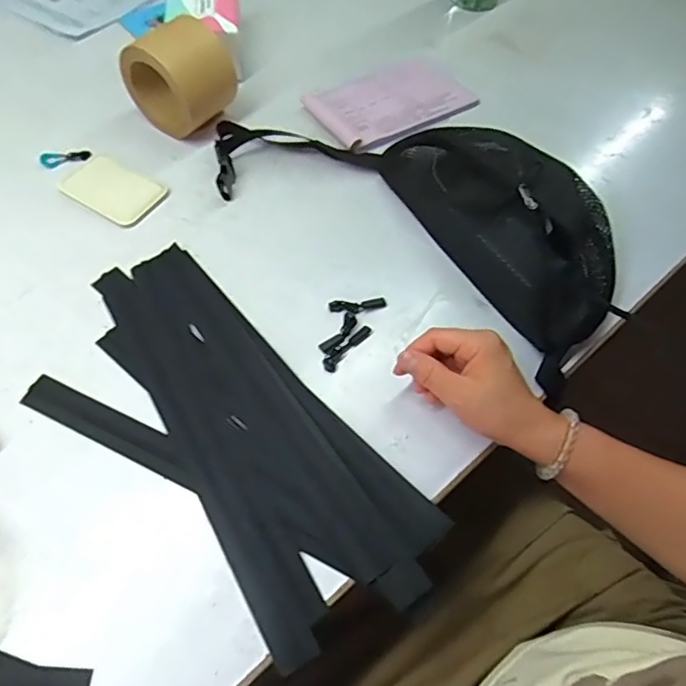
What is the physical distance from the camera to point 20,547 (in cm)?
41.7

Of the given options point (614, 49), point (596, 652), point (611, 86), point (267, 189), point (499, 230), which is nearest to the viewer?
point (596, 652)

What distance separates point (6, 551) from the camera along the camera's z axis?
0.41m

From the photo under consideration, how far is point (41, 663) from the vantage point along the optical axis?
0.38 m

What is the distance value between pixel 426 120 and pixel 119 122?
356 millimetres

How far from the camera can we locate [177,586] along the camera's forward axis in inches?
16.12

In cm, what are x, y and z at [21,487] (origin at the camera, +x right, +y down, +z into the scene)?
(-24.9, 11.2, 43.8)

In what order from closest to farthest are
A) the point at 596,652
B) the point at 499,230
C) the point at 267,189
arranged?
the point at 596,652 → the point at 499,230 → the point at 267,189

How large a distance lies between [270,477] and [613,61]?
3.018 feet

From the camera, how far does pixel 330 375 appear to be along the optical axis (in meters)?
0.50

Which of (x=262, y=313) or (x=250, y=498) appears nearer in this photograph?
(x=250, y=498)

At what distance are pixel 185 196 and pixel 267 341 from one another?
0.659ft

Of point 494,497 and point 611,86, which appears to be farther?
point 611,86

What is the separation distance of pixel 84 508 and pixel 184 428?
0.308 feet

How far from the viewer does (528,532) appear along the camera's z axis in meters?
0.53

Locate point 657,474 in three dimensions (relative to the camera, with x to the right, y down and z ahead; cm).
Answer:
(22.4, 9.3, 41.5)

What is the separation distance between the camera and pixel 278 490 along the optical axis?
44.2 centimetres

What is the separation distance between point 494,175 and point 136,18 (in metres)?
0.55

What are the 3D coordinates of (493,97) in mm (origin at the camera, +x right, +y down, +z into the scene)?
(263, -430, 989)

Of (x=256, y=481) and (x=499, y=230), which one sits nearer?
(x=256, y=481)

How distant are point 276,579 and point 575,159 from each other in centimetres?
115.1

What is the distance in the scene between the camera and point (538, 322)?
51.1 cm

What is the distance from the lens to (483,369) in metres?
0.43
